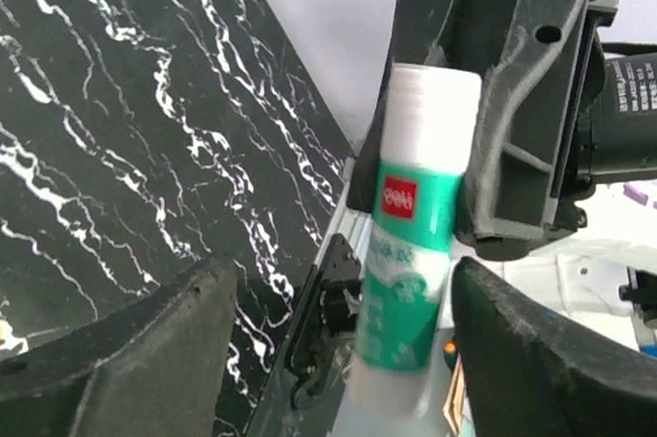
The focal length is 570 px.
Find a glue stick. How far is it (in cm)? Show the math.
Position in the image: (430, 91)
Endpoints: (383, 414), (437, 68)
Size in the image = √((437 − 383)² + (414 − 68)²) = 350 px
Actual size ≈ 7.8 cm
Distance from the camera = focal length × actual size ÷ size in the image = 570 × 7.8 ÷ 350 = 12.7 cm
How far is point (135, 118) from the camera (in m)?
0.485
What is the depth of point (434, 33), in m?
0.175
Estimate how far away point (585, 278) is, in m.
0.513
